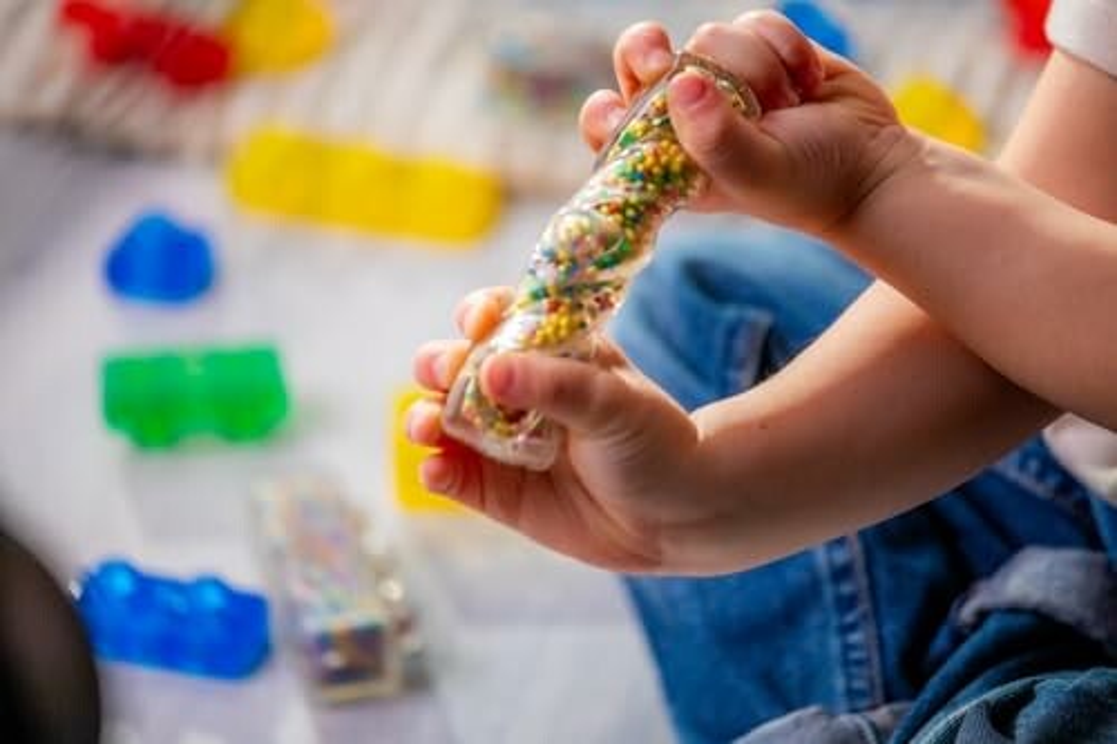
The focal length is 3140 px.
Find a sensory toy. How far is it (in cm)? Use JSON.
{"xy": [586, 269], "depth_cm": 88.0}
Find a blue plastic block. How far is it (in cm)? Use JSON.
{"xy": [173, 622], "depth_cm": 111.5}
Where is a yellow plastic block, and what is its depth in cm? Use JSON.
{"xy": [363, 186], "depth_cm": 136.3}
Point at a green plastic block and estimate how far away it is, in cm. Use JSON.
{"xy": [195, 394], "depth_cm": 121.9}
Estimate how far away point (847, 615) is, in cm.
103.9
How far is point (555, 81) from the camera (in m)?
1.41
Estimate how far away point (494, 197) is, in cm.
136.7
